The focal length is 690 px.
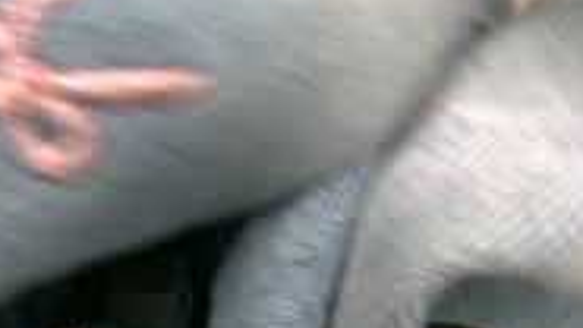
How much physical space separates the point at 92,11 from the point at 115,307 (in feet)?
0.110

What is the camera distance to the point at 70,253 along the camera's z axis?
7.3 centimetres

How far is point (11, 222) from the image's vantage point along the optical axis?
0.225ft

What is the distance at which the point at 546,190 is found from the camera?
8.4 centimetres

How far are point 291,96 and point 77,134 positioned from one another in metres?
0.024

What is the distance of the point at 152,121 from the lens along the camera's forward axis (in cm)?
7.0

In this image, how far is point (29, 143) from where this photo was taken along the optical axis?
0.222ft

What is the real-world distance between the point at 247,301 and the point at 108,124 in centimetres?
2.5

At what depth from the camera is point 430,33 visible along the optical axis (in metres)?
0.088

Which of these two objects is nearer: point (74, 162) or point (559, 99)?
point (74, 162)

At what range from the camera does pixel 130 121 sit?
0.228 feet

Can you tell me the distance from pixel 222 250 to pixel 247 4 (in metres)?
0.029

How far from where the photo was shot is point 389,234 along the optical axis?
8.0cm

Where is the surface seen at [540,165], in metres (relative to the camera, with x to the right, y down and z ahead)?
(0.028, 0.001, 0.086)

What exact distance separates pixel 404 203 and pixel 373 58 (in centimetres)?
1.7

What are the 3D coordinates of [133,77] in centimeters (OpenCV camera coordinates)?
(-1.6, -0.9, 6.9)

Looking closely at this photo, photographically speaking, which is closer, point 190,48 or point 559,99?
point 190,48

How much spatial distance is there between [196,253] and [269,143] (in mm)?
17

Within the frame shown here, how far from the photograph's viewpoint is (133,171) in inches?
2.80

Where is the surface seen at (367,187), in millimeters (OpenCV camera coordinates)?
(8, 3, 83)
